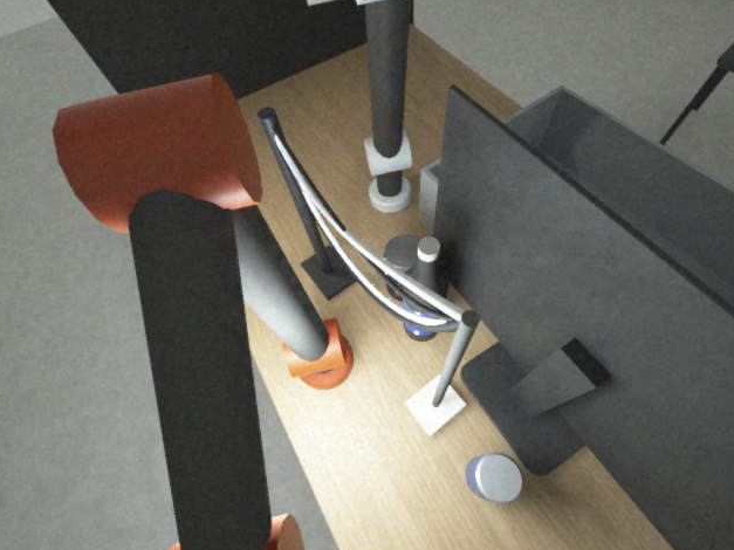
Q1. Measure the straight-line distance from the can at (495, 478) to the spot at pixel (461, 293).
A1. 30.9 cm

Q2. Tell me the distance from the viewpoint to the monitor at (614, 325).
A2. 37.6 cm

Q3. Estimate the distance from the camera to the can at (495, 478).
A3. 51.5 cm

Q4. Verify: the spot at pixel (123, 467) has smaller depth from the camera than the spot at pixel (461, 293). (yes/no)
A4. no

